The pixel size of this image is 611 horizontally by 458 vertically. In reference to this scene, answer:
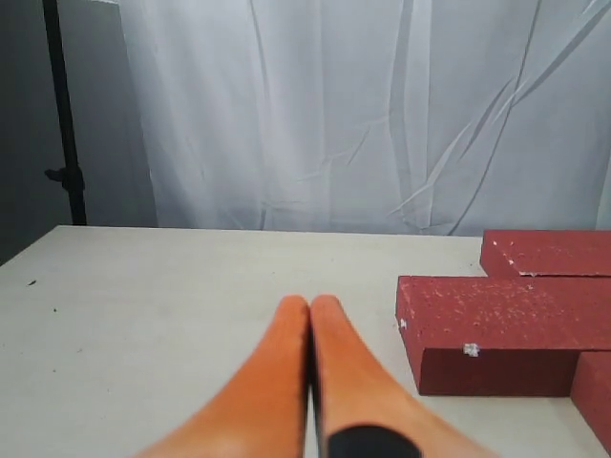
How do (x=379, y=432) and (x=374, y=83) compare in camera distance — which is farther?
(x=374, y=83)

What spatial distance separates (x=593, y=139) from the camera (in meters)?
0.674

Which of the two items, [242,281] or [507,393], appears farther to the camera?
[242,281]

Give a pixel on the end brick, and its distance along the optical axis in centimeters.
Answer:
(496, 329), 40.7 centimeters

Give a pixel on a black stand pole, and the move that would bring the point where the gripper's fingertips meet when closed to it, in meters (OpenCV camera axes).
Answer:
(66, 114), offset (-0.365, -0.174, 0.607)

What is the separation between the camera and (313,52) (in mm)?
664

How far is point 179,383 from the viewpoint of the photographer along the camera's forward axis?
1.350 ft

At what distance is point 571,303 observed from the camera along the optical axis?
448 millimetres

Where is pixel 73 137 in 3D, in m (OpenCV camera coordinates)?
(-0.361, -0.110, 0.741)

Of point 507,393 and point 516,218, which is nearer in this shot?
point 507,393

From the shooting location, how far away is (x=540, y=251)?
55.4 cm

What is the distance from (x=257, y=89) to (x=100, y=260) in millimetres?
323

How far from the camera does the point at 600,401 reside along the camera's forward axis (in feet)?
1.168

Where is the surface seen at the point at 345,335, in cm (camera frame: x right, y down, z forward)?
(0.8, 2.5, 9.3)

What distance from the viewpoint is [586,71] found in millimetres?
641

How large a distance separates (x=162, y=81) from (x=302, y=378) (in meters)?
0.690

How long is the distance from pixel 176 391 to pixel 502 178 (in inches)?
21.54

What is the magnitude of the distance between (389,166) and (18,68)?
587 millimetres

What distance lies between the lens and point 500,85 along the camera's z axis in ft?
2.163
